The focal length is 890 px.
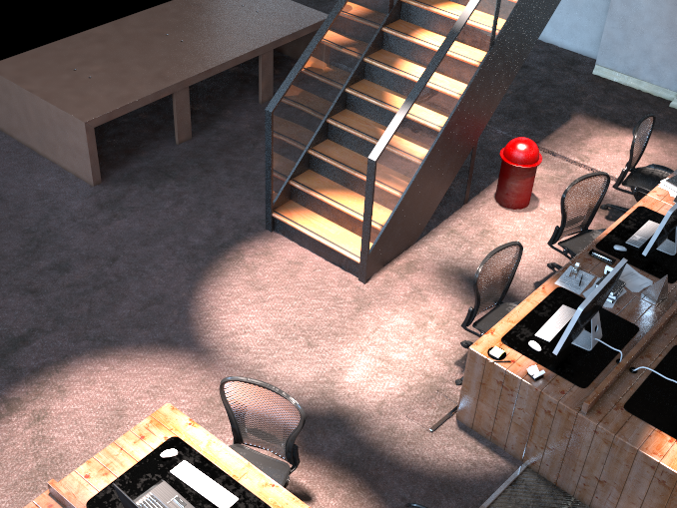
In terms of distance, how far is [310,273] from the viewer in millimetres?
7904

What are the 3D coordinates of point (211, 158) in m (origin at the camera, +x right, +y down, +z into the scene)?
(-1.34, -1.01, 9.35)

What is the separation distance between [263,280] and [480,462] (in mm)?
2566

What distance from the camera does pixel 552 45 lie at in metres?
12.0

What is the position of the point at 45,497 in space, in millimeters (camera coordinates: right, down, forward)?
(-1663, 1382, 5053)

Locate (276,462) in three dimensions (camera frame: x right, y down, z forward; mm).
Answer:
(-400, 1336, 5686)

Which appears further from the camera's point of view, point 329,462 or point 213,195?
point 213,195

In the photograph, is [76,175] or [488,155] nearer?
[76,175]

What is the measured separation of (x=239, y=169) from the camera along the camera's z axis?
9.21 m

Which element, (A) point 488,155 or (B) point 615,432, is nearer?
(B) point 615,432

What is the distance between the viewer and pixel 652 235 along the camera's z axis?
7356mm

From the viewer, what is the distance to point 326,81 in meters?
8.08

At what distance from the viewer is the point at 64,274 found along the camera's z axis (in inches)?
305

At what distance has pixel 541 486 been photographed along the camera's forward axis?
6189 millimetres

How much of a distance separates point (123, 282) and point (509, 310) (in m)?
3.30

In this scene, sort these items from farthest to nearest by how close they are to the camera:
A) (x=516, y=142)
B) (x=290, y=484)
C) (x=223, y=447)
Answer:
(x=516, y=142) > (x=290, y=484) > (x=223, y=447)

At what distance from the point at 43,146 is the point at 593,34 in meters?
7.09

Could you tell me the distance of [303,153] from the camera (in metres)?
8.29

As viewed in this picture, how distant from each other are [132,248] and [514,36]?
4.00m

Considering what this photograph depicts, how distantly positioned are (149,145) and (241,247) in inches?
81.4

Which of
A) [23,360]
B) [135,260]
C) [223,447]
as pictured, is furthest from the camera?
[135,260]

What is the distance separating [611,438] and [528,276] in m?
2.56

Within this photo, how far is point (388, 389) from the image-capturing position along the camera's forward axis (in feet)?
22.4
